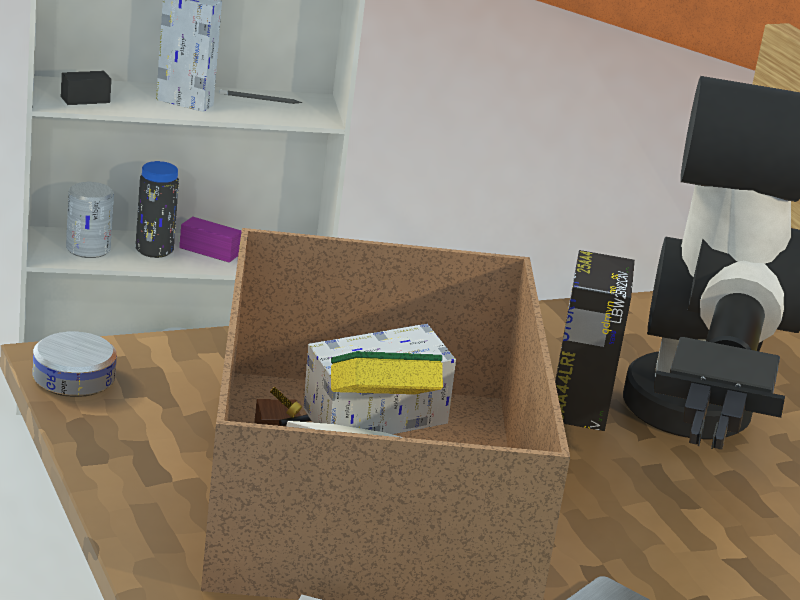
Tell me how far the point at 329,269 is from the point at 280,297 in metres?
0.061

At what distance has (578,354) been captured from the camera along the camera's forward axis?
6.292 ft

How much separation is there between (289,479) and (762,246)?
23.16 inches

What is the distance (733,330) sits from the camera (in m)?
1.806

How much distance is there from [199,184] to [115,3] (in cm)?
35.0

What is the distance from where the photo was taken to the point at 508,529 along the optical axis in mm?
1588

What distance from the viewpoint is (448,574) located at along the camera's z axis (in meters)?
1.607

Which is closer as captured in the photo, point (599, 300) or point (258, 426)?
point (258, 426)

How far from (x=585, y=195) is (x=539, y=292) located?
1.893ft

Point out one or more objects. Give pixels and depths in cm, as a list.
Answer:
- box (593, 338): 190.7 cm
- sponge (386, 373): 165.6 cm

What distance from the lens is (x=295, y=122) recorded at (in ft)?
9.788

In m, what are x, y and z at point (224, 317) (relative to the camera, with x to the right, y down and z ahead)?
(-0.314, 0.031, 3.285)

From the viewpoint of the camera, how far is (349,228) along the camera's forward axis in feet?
13.093

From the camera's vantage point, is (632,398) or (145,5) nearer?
(632,398)

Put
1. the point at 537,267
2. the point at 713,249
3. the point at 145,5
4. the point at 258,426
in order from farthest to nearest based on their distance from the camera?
the point at 537,267 → the point at 145,5 → the point at 713,249 → the point at 258,426

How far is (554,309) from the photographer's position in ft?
7.229

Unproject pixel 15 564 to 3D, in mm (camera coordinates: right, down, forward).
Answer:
(-574, 395, 2745)

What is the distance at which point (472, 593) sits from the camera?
5.305 feet
